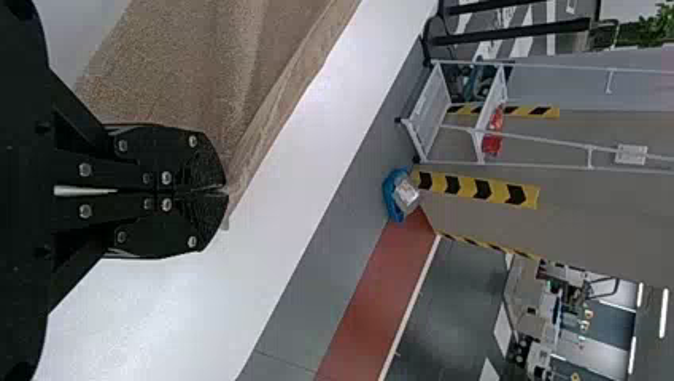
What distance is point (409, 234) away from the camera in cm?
254.8

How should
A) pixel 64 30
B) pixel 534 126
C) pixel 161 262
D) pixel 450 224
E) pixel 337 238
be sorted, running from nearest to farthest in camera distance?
pixel 64 30 < pixel 161 262 < pixel 337 238 < pixel 534 126 < pixel 450 224

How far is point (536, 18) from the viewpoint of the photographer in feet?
15.411

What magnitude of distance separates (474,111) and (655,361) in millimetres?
9376

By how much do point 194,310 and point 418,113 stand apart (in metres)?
2.036

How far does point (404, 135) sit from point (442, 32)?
79.6 centimetres

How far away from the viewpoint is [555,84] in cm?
226.5

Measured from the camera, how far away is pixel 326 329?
189.9 cm

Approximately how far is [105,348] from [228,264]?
11.8 cm

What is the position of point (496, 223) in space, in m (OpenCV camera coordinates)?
(1.015, 0.224, 2.259)

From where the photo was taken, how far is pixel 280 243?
1.322 feet

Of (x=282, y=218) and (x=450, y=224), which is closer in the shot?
(x=282, y=218)

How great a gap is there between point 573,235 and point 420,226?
1.012 metres

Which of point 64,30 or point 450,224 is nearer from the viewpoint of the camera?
point 64,30

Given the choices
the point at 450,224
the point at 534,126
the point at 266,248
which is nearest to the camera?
the point at 266,248

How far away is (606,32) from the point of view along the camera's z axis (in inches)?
340.96

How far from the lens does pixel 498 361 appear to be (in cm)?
637.2

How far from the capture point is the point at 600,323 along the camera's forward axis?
10213mm

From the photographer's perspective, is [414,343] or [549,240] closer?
[549,240]

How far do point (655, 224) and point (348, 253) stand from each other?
1497 mm

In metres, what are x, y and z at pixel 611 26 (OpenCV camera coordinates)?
(6.834, -4.146, 8.694)

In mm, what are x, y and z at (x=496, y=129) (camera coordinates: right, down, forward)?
(906, -350, 2015)

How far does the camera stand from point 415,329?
2.970 metres
